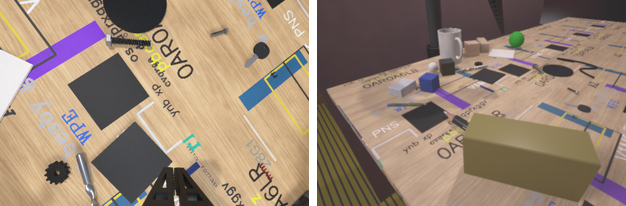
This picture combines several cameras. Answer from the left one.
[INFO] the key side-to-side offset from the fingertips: 0.149 metres to the right
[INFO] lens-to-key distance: 0.278 metres
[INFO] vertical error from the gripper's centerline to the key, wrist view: 0.088 metres up
